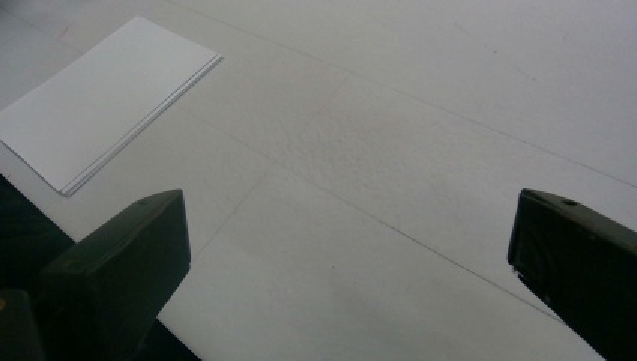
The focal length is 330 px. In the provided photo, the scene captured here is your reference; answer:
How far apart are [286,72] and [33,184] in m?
0.188

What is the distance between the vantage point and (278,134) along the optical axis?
0.721 feet

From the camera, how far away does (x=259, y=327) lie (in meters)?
0.162

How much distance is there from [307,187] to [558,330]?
0.468 ft

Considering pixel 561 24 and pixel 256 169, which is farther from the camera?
pixel 561 24

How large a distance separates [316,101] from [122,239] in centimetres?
18.4

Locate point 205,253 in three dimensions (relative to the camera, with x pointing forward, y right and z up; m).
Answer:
(0.183, -0.063, -0.041)

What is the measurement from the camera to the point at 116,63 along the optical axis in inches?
10.57

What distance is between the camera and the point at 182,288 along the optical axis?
17.5 cm

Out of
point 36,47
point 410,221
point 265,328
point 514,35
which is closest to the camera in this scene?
point 265,328

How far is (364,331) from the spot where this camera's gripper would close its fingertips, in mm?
81

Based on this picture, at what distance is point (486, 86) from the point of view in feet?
0.741

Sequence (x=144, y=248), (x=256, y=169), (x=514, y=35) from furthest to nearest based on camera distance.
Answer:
(x=514, y=35), (x=256, y=169), (x=144, y=248)

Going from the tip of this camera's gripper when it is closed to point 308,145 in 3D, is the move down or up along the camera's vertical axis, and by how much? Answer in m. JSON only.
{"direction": "up", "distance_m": 0.029}

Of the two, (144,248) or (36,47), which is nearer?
(144,248)

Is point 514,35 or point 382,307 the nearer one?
point 382,307

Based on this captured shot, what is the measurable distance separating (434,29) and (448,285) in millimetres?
200

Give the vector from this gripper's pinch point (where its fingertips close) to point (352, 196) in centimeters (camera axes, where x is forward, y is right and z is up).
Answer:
(8.0, 1.1, -0.3)

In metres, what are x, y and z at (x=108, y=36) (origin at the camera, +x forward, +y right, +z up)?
(0.288, -0.186, 0.127)

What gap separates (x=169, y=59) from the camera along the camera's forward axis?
266 millimetres

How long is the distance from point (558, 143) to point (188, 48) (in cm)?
27.9

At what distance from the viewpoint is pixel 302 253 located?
178mm

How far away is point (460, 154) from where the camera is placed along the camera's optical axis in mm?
201

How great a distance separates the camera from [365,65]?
0.245 m

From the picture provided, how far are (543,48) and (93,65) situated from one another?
35.4cm

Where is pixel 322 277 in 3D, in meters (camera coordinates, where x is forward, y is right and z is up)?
(0.171, 0.002, -0.051)

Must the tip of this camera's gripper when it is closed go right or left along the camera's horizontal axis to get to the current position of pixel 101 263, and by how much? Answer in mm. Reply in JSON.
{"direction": "left", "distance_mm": 47}
